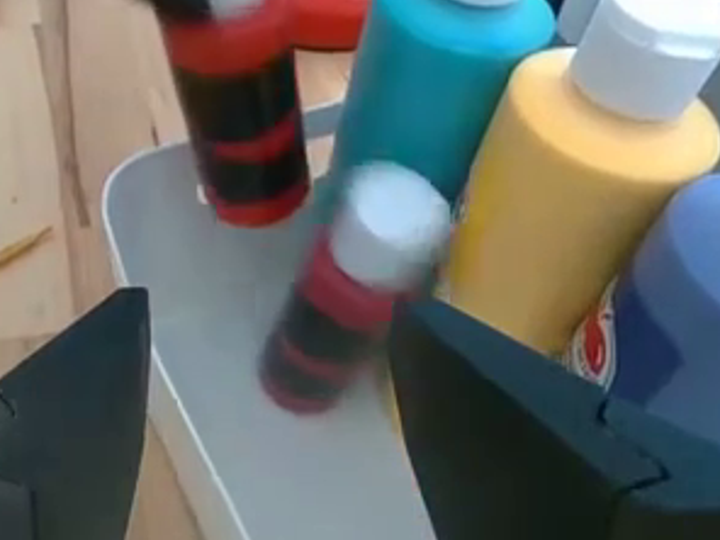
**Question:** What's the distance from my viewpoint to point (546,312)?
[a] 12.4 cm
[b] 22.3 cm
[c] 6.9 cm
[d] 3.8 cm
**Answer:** [b]

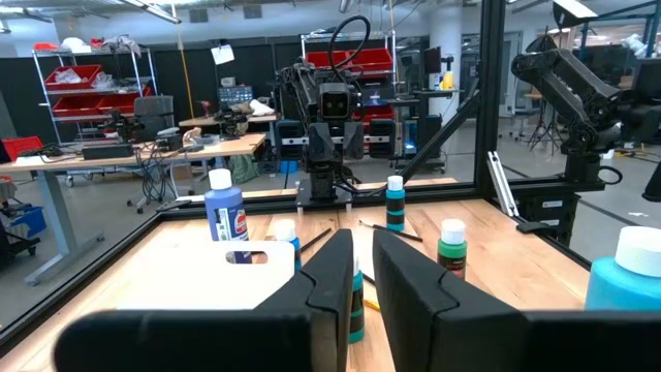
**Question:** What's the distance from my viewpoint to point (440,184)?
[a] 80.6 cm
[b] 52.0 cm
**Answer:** [a]

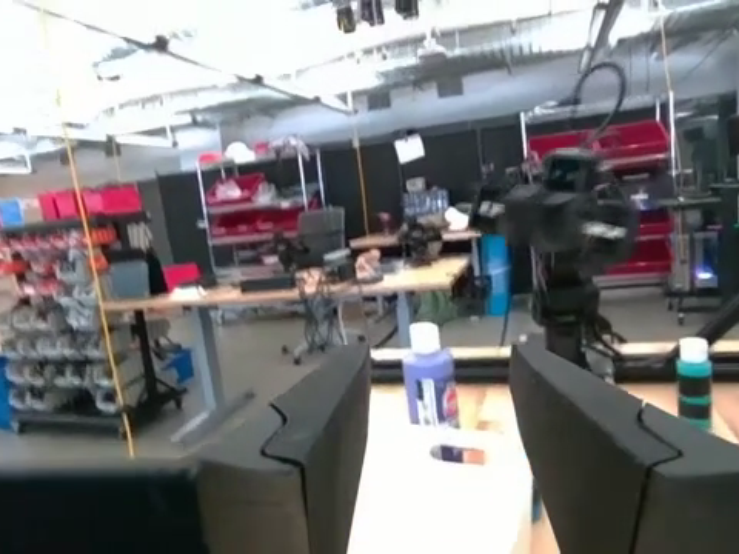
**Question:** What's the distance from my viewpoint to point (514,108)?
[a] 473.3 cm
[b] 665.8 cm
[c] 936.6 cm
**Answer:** [a]

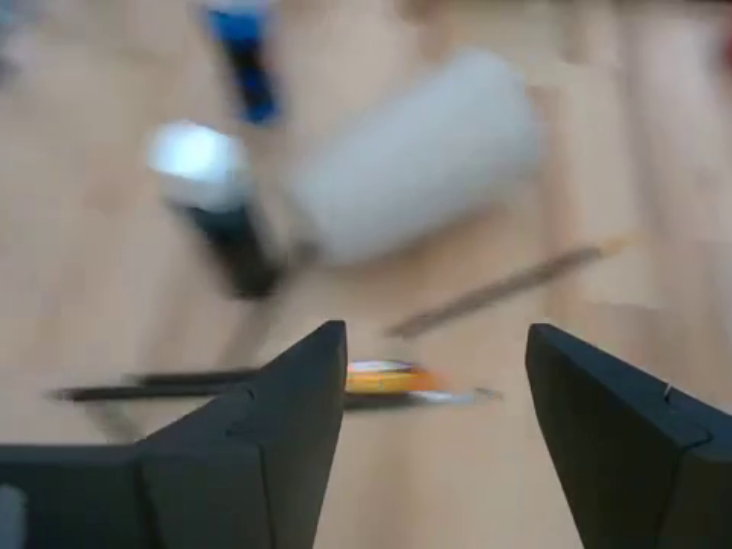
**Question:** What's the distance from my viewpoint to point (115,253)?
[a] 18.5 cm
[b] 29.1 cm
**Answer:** [b]

